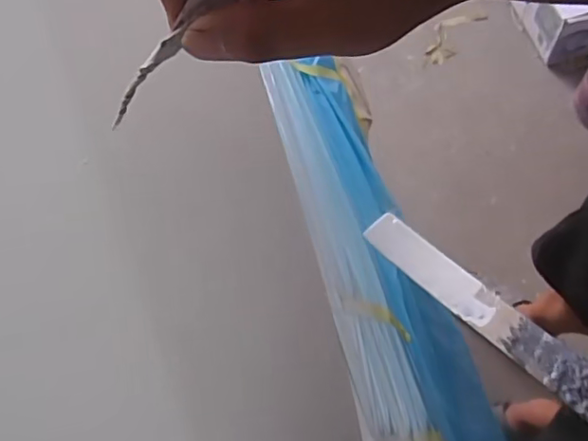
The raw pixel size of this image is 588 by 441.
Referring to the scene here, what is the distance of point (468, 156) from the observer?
136.7 cm

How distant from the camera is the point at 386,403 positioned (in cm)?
38.9

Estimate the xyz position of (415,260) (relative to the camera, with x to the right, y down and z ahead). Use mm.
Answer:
(91, 30, 409)

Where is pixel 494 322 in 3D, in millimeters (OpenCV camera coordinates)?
(138, 71, 376)

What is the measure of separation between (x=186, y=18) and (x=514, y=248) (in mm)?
1234

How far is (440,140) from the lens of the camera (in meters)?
1.365

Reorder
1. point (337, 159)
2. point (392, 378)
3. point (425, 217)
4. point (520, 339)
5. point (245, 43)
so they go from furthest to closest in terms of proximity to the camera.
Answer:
point (425, 217) → point (337, 159) → point (392, 378) → point (520, 339) → point (245, 43)

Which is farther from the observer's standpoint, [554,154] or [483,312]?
[554,154]

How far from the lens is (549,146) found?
1.369m

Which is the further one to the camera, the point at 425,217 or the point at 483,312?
the point at 425,217

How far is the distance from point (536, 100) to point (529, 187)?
0.215m

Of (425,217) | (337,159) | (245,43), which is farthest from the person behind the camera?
(425,217)

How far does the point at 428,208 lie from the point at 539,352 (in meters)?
1.006

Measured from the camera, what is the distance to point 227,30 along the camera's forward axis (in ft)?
0.729

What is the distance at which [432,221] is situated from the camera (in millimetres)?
1340

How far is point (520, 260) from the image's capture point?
129.8cm

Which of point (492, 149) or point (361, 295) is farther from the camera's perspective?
point (492, 149)

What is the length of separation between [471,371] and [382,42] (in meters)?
0.429

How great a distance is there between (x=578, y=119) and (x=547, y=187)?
188mm

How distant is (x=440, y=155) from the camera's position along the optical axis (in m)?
1.364

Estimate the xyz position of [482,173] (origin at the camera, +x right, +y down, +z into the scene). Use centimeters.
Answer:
(46.5, -11.5, 136.4)

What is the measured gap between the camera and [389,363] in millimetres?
415

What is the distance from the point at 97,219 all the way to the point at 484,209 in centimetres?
89.2
